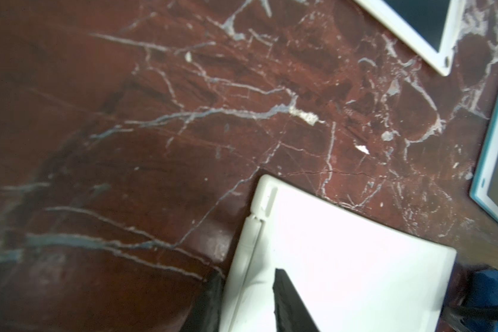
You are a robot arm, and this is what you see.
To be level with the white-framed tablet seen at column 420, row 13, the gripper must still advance 0.11 meters.
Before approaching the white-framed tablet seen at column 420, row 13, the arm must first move 0.12 meters right and 0.11 meters up.
